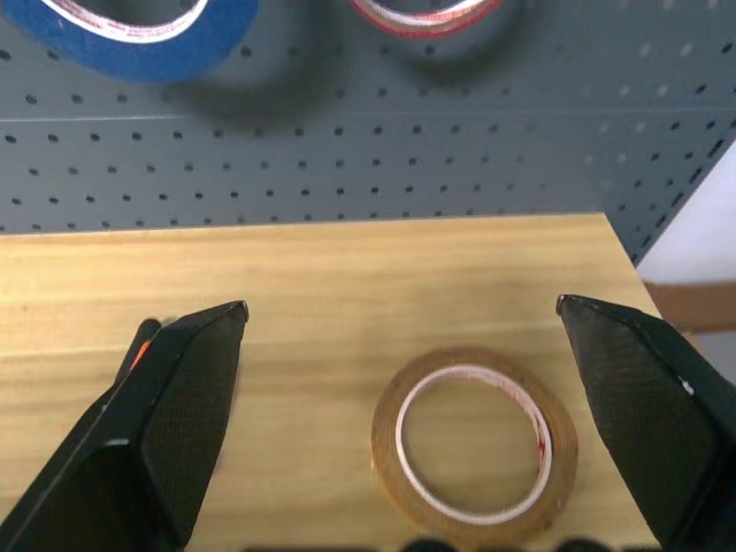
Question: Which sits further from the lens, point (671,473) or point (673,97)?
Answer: Point (673,97).

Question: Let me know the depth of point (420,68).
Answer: 0.244 metres.

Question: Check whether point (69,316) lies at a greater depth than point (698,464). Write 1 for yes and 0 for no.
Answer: 1

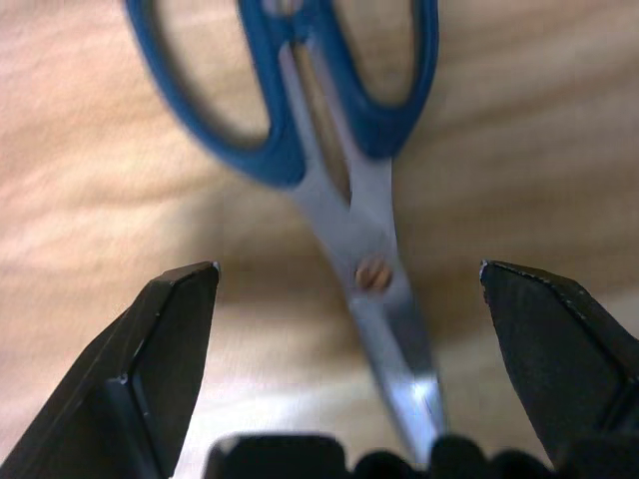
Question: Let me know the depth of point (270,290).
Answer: 0.118 metres.

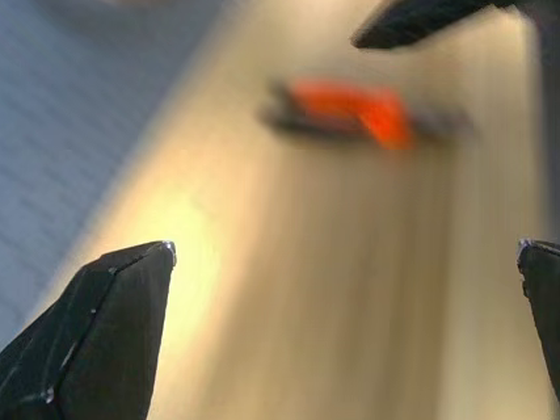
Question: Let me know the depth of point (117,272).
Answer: 0.082 metres.

